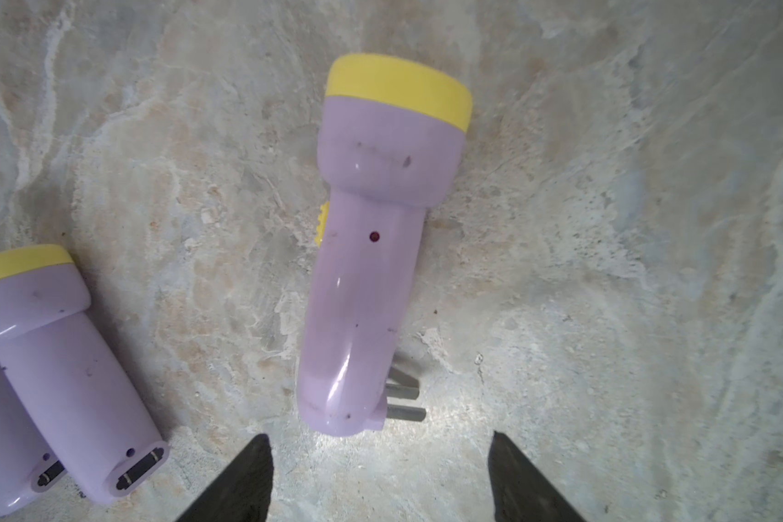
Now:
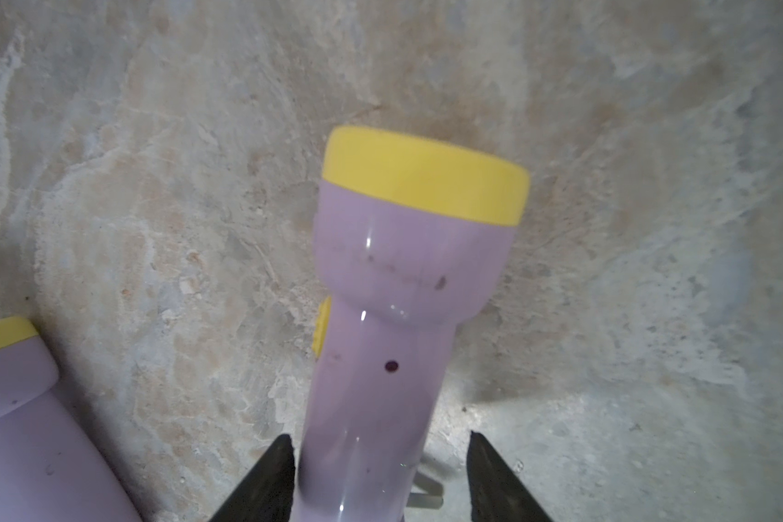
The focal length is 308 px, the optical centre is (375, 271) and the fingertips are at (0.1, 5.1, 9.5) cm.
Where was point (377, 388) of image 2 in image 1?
[364, 255]
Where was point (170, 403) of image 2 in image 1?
[189, 324]
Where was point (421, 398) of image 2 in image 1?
[399, 266]
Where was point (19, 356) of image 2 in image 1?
[59, 276]
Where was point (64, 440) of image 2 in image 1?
[97, 352]
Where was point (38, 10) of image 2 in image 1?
out of view
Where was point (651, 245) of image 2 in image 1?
[573, 168]
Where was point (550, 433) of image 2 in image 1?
[503, 327]
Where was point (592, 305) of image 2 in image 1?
[532, 218]
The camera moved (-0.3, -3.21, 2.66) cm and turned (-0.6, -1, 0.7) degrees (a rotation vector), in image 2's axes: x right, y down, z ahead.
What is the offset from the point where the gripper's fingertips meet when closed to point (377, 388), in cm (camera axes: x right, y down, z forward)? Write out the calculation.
Same point in image 1: (364, 255)
Lens distortion: small
With the camera's turn undone = (364, 255) rotated by (0.6, 1, -0.7) degrees = (369, 252)
Shift in y = 252 - 388 = -136 px
Pixels from centre = 252 - 271 = -19 px
Depth = (focal length * move down - pixels from centre * move ahead) / shift = (308 * (-3.21) - (-19) * 2.66) / (-136) = (-988.68 - (-50.54)) / (-136) = -938.14 / (-136) = 6.9 cm
Right of the camera: about 0.0 cm
Down from the camera: about 2.4 cm
From the fingertips = (right, down, depth) - fingertips = (0.0, 2.4, 6.9) - (0.1, 5.1, 9.5) = (-0.1, -2.7, -2.6) cm
Between the fingers? no
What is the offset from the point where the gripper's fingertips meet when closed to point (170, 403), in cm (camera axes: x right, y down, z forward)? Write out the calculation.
Same point in image 1: (189, 324)
Lens distortion: small
With the camera's turn undone = (189, 324) rotated by (0.6, 1, -0.7) degrees = (197, 322)
Shift in y = 322 - 403 = -81 px
Pixels from centre = 322 - 271 = 51 px
Depth = (focal length * move down - pixels from centre * move ahead) / shift = (308 * (-3.21) - 51 * 2.66) / (-81) = (-988.68 - 135.66) / (-81) = -1124.34 / (-81) = 13.9 cm
Right of the camera: about -9.3 cm
Down from the camera: about 5.5 cm
From the fingertips = (right, down, depth) - fingertips = (-9.3, 5.5, 13.9) - (0.1, 5.1, 9.5) = (-9.4, 0.4, 4.4) cm
Between the fingers? no
